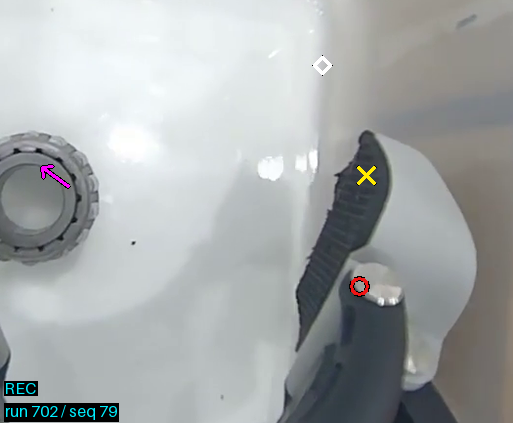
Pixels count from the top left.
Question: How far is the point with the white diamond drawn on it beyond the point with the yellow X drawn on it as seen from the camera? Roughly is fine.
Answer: Around 2 inches deeper.

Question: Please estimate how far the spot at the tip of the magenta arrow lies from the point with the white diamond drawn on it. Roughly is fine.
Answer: Around 4 inches.

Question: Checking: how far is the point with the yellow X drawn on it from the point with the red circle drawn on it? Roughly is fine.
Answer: It comes to 1 inch.

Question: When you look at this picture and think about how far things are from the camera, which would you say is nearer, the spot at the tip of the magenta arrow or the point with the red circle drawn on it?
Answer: That's the point with the red circle drawn on it.

